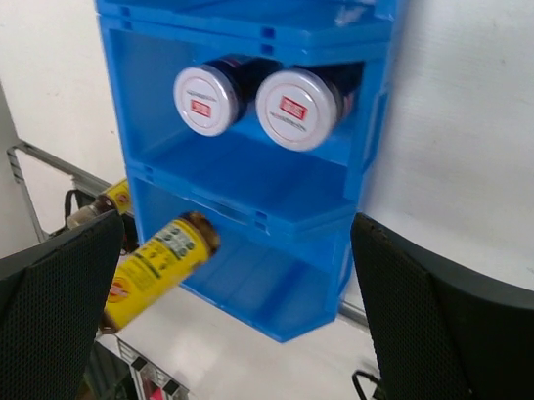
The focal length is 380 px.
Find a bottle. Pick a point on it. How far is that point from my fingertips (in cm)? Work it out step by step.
Where the fingertips would meet: at (236, 218), depth ≈ 14.9 cm
Bottle: at (214, 91), depth ≈ 31.3 cm
Forward = object depth - fingertip depth = 31.3 - 14.9 = 16.4 cm
Right of the fingertips ≈ -2.5 cm
Down from the fingertips ≈ -8.6 cm
Distance = √(forward² + right² + down²) = √(16.4² + (-2.5)² + (-8.6)²) = 18.7 cm
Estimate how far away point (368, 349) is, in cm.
49.1
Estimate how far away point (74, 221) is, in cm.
45.2
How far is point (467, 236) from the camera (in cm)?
35.4
